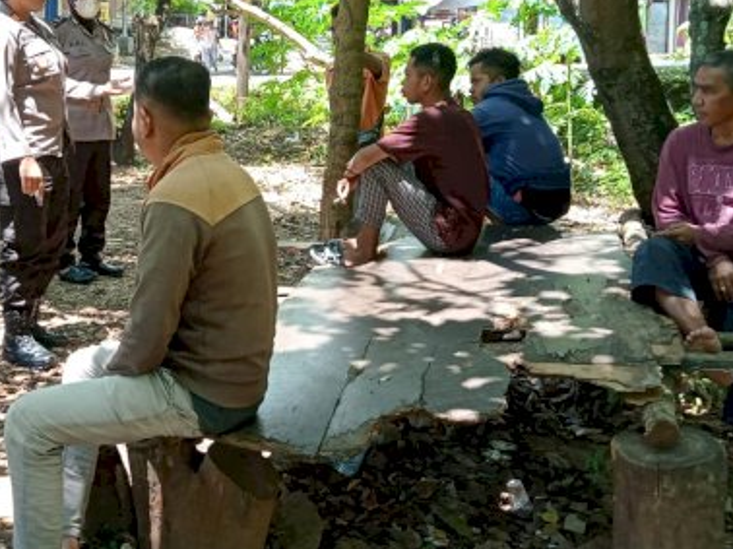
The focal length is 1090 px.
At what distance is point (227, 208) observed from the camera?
2.86 m

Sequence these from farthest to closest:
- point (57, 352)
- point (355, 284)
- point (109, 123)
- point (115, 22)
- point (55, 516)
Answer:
point (115, 22)
point (109, 123)
point (57, 352)
point (355, 284)
point (55, 516)

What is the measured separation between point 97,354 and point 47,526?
1.97ft

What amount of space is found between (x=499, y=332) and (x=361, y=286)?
0.81 meters

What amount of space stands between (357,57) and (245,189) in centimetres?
274

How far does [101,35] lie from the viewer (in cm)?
660

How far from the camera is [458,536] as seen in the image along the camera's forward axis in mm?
3902

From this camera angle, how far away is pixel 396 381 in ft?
11.2

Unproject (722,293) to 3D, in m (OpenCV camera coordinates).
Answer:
(1.19, 0.06, 3.84)

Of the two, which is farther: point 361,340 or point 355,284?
point 355,284

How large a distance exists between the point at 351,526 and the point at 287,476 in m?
0.40

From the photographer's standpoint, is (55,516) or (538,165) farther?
(538,165)

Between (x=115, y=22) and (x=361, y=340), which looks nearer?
(x=361, y=340)

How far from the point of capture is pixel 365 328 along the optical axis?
3934 mm

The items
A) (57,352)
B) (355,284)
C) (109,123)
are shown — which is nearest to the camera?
(355,284)

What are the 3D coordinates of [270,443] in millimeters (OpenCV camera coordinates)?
(-268, 467, 3033)

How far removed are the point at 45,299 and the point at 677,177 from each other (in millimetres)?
3786

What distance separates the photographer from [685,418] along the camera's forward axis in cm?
500

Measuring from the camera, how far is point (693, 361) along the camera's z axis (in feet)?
11.2

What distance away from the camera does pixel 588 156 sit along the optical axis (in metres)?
11.8

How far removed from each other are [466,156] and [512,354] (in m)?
1.32

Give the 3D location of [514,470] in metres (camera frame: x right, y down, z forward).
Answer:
(0.58, 0.78, 4.47)

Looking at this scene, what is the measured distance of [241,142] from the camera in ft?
44.3
